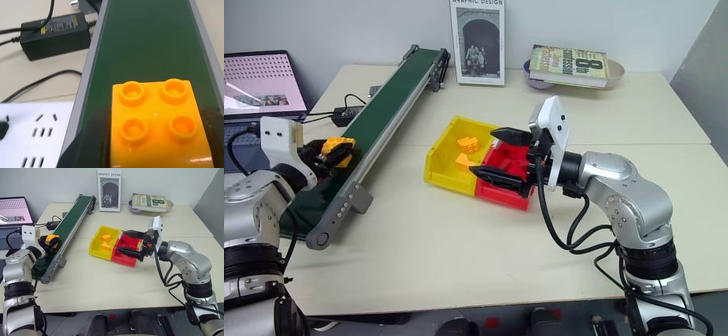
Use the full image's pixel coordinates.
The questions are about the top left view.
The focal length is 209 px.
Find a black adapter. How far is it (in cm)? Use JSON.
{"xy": [54, 39], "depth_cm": 28.8}
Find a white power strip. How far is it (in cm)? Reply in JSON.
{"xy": [7, 164], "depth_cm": 17.2}
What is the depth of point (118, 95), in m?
0.08
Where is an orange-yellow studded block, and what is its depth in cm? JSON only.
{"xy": [160, 144], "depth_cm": 6.6}
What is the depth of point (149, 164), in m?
0.06
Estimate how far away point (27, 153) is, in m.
0.18
